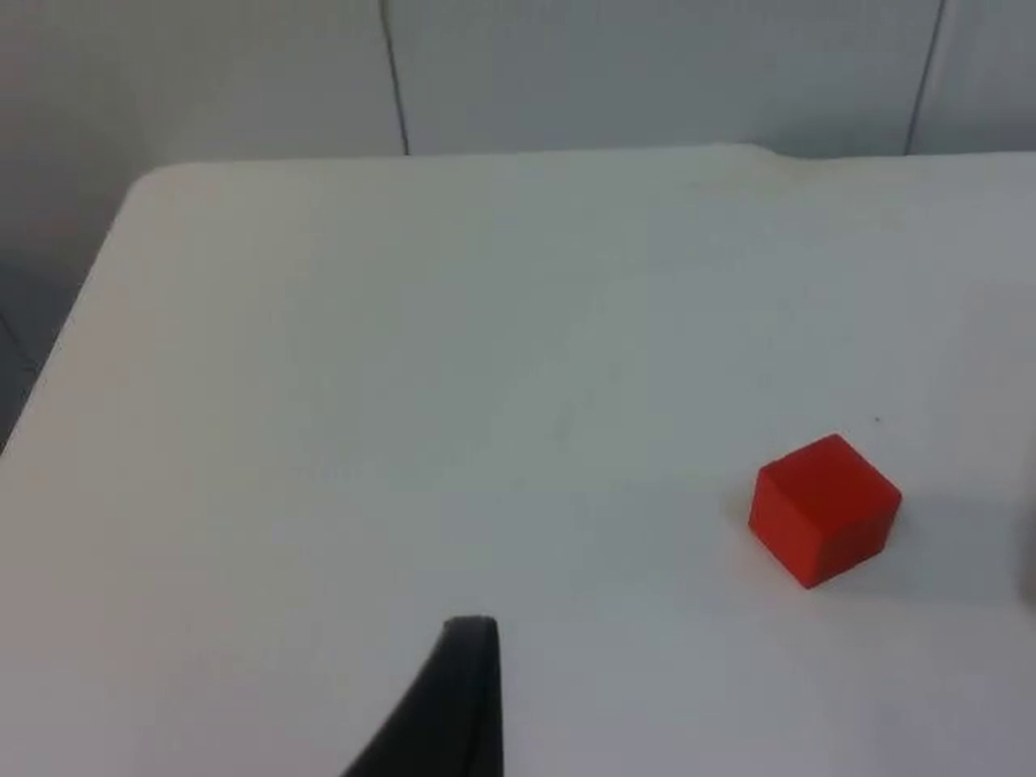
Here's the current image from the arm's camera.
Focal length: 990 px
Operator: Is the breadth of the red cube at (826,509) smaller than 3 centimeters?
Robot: nope
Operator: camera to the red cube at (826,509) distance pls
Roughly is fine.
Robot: 47 centimeters
